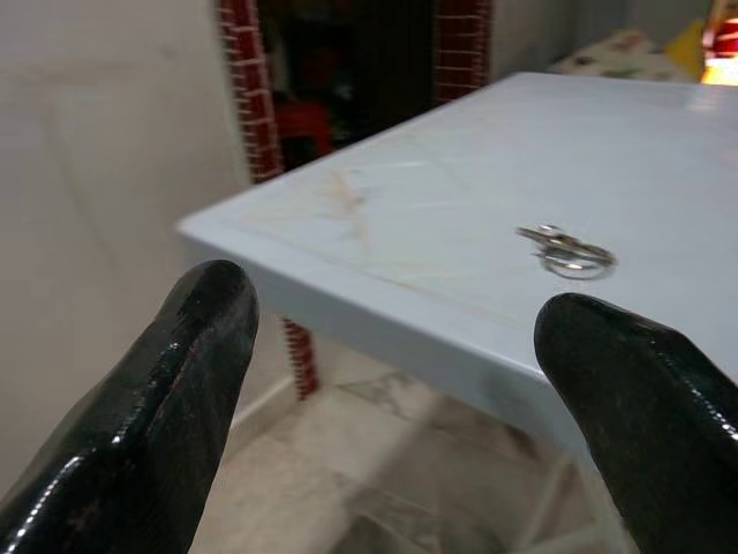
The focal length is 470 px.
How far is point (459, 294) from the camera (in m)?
0.28
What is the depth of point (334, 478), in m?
0.96
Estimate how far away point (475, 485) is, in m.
0.92
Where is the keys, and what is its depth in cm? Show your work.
Pixel: (564, 249)
Endpoints: (516, 232), (607, 274)
Span in pixels = √((607 − 516)² + (274 − 232)²) = 100 px
Real span ≈ 7.1 cm
Depth = focal length × real span / span in pixels = 470 × 7.1 / 100 = 33.4 cm
